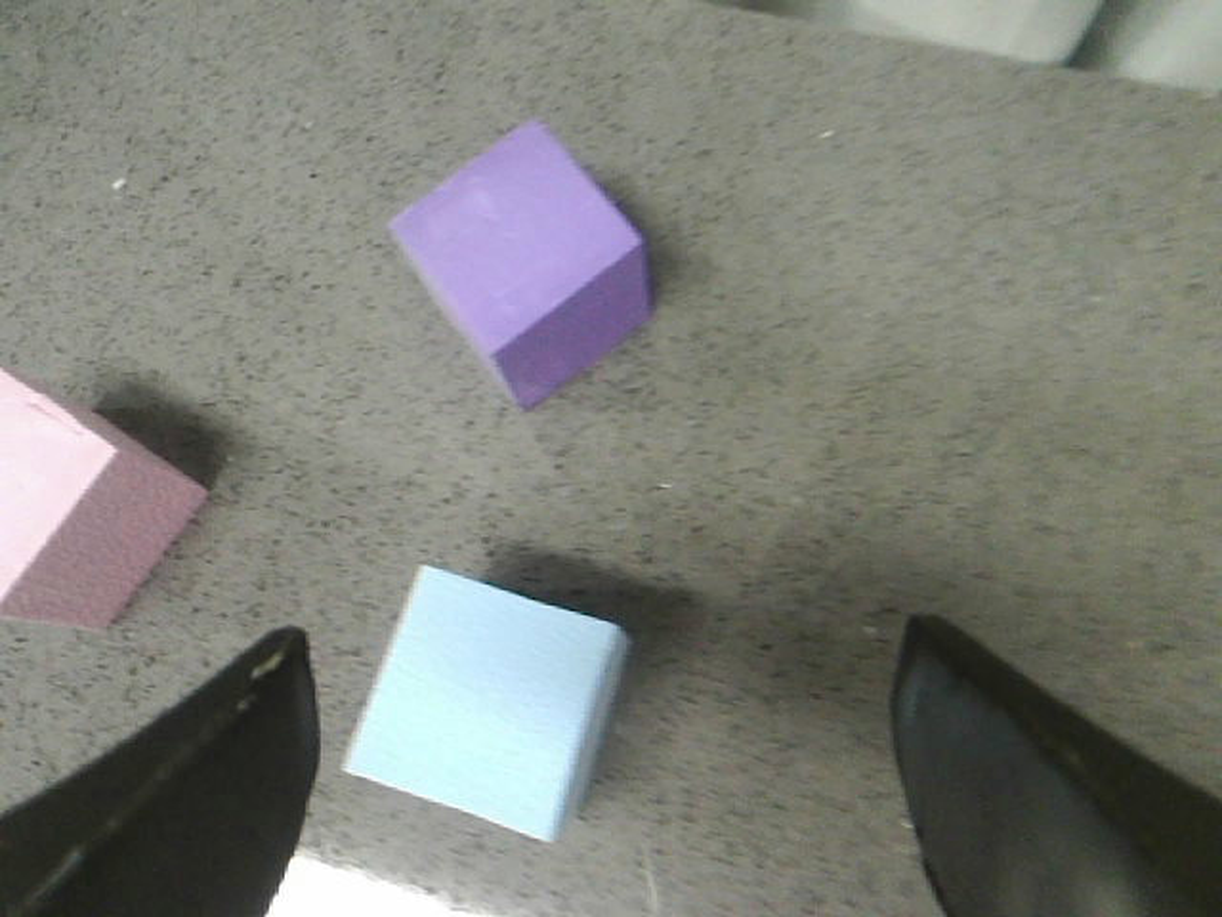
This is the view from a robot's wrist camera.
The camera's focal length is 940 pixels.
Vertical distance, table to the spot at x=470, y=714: 6 centimeters.
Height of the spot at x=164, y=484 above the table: 3 centimeters.
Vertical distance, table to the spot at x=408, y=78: 0 centimeters.
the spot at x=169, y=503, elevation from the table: 2 centimeters.
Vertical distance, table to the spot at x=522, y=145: 6 centimeters.
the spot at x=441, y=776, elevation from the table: 6 centimeters.
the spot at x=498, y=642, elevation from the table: 6 centimeters.
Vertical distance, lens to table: 33 centimeters.
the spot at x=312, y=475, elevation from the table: 0 centimeters.
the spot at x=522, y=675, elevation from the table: 6 centimeters.
